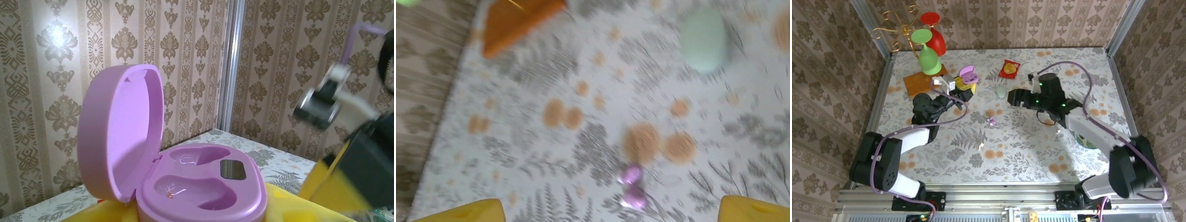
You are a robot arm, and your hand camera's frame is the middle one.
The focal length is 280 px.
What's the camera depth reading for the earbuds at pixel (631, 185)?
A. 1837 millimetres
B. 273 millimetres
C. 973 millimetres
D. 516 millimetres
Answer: B. 273 millimetres
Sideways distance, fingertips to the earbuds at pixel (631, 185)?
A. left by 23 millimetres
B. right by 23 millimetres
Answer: B. right by 23 millimetres
